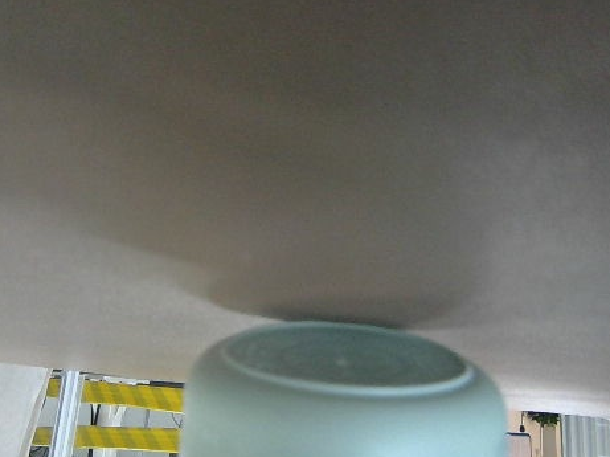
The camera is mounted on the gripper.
far object the surface at (163, 35) vs the surface at (306, 431) ... The surface at (306, 431)
far object the surface at (11, 443) vs the surface at (343, 354) ... The surface at (11, 443)
far object the surface at (244, 212) vs the surface at (228, 448) ... The surface at (228, 448)
camera depth of the surface at (445, 309) ... 10.9 centimeters
point-to-point distance the surface at (445, 309)–the surface at (163, 35) ... 8.7 centimeters
Euclidean distance the surface at (343, 354) to the surface at (11, 443) ... 141.7 centimeters
3D distance between the surface at (306, 431) and the surface at (244, 212) ... 3.7 centimeters
